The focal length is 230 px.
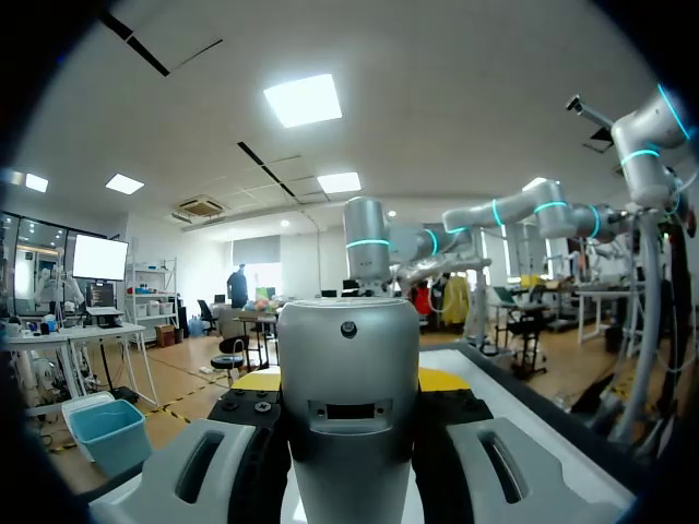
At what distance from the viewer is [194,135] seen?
66.26 inches

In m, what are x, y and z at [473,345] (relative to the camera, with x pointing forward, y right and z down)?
(2.166, 1.277, 0.816)

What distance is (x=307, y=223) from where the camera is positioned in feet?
16.395

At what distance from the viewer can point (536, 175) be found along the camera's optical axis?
2.734 m

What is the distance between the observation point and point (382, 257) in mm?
510

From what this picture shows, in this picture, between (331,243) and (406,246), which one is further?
(331,243)

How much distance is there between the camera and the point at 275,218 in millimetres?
4528

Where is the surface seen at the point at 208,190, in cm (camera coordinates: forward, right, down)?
(297.5, -232.2, -125.8)

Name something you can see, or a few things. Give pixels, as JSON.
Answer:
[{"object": "probe", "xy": [350, 426]}]

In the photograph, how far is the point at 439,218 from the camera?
500.0cm

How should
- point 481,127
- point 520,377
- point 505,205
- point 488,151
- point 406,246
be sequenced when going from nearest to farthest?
1. point 406,246
2. point 505,205
3. point 520,377
4. point 481,127
5. point 488,151

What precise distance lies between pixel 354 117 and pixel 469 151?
61.68 inches

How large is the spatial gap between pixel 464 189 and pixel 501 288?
7.164 ft

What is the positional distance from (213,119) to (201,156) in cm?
72.2

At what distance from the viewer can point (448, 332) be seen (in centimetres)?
408.4

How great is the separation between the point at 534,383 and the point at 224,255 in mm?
6855

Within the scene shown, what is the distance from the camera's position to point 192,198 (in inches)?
122.09

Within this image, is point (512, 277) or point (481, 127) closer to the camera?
point (481, 127)
